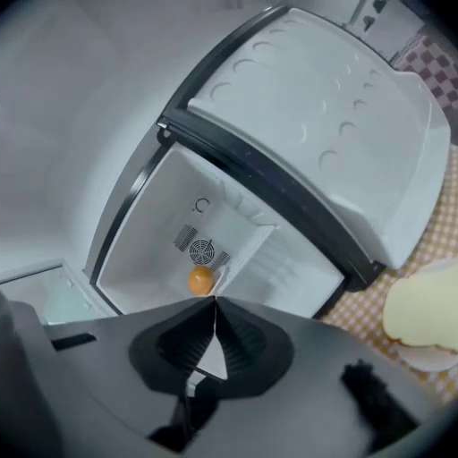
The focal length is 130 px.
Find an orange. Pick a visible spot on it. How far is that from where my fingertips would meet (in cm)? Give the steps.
Where the fingertips would meet: pixel (208, 291), depth ≈ 10.7 cm
Orange: pixel (200, 279), depth ≈ 30.4 cm
Forward = object depth - fingertip depth = 30.4 - 10.7 = 19.7 cm
Right of the fingertips ≈ -3.1 cm
Down from the fingertips ≈ 6.8 cm
Straight-line distance = sqrt(forward^2 + right^2 + down^2) = sqrt(19.7^2 + (-3.1)^2 + 6.8^2) = 21.1 cm
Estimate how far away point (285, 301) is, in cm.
30.2
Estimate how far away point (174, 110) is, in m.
0.155
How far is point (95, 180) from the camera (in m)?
0.610
